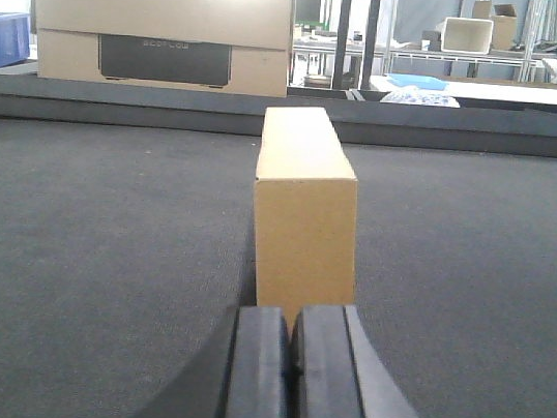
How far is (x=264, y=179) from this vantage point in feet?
0.88

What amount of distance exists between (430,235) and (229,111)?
506 millimetres

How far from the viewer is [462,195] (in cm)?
73.8

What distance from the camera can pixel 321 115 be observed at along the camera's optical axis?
0.44 metres

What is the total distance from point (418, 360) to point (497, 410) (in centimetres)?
6.0

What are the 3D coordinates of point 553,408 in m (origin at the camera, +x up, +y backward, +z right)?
(-0.129, -0.338, 0.178)

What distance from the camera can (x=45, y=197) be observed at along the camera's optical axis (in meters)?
0.62

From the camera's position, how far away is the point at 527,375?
36.8 cm

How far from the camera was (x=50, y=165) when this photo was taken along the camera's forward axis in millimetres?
734

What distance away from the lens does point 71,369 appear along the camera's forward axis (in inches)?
13.54

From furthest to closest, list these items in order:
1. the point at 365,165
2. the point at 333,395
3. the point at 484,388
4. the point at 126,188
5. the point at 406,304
1. the point at 365,165
2. the point at 126,188
3. the point at 406,304
4. the point at 484,388
5. the point at 333,395

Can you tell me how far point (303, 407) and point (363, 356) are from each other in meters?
0.02

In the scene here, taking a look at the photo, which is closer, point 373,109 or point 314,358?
point 314,358

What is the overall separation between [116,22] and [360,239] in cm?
66.2

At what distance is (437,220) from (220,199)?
0.894ft

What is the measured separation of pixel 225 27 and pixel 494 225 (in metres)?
0.60

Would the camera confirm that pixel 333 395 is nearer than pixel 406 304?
Yes

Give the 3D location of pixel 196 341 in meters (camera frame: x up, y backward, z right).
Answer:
(-0.097, -0.378, -0.059)

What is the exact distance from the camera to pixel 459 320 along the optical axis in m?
0.43

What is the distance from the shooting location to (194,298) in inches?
16.93

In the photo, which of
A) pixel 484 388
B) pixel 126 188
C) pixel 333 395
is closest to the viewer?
pixel 333 395

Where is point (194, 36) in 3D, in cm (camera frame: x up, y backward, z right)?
(32.1, -95.1, -15.6)

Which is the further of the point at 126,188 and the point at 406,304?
the point at 126,188
